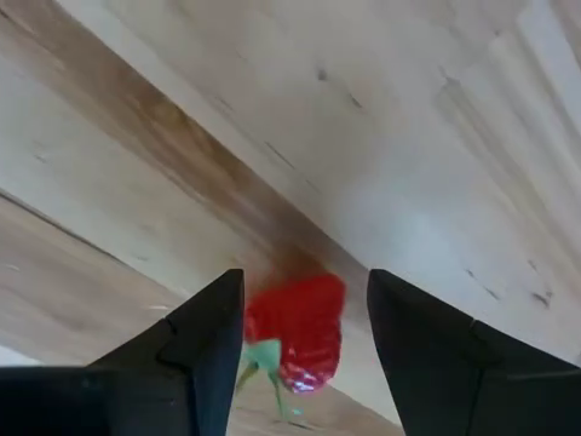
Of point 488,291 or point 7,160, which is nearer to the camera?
point 7,160

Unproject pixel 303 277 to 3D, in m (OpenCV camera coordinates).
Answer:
(0.004, 0.020, 0.129)

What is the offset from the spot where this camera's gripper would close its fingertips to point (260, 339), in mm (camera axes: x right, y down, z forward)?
(-15, 14, 1)

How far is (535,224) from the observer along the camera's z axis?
143 millimetres

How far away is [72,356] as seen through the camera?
0.122 meters

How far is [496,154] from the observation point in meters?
0.127

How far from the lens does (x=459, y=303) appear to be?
0.493 ft

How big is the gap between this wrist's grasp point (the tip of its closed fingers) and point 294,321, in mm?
11

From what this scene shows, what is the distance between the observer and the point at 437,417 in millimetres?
71

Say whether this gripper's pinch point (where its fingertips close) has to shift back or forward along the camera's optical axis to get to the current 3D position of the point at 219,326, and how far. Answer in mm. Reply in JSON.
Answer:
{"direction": "back", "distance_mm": 37}

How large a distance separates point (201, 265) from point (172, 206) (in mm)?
21

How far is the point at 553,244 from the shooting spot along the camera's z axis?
14.9 cm

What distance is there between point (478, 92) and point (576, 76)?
0.110ft

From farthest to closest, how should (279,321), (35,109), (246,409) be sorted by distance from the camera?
1. (246,409)
2. (279,321)
3. (35,109)

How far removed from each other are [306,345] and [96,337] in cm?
6.7

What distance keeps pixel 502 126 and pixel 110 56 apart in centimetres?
11.3

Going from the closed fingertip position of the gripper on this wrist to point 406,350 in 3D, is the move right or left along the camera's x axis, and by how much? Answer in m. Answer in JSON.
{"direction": "right", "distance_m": 0.018}

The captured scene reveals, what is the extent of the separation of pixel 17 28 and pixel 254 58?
52 mm

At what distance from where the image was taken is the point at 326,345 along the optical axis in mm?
113

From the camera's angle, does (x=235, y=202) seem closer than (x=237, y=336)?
No

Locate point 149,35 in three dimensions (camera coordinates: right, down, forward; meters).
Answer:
(-0.033, -0.042, 0.089)

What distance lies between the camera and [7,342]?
11.4 cm

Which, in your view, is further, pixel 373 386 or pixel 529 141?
pixel 373 386

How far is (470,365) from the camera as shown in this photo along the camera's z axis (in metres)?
0.061

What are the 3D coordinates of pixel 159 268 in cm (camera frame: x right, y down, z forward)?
(-3.9, 1.5, 11.5)

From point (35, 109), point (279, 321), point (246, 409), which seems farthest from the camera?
point (246, 409)
